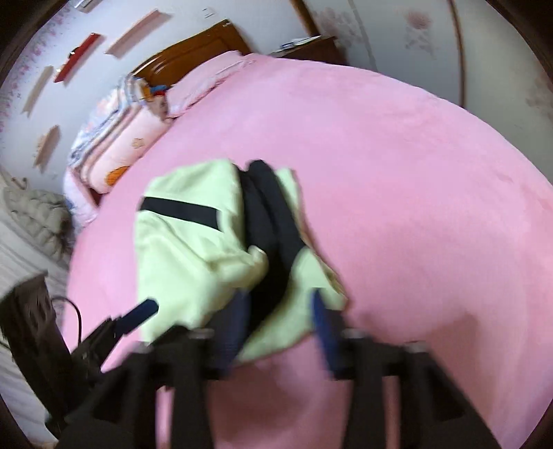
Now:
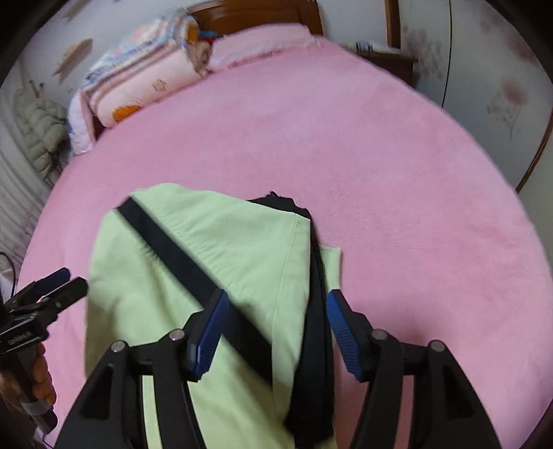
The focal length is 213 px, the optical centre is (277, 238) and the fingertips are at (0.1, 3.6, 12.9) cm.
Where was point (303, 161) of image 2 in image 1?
[259, 139]
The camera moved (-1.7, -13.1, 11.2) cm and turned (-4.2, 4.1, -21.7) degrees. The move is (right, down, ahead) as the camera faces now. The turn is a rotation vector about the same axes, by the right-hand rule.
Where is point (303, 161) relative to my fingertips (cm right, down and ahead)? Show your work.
In image 1: (259, 139)
Lens distortion: too large to triangulate
Estimated depth: about 28.6 cm
Right of the camera: about 3.7 cm
Down from the camera: about -10.9 cm
From the fingertips = (right, down, depth) - fingertips = (3.7, -10.9, 28.6) - (0.1, 3.6, 12.9) = (3.6, -14.5, 15.7) cm
Would closing now pinch that exact spot? no
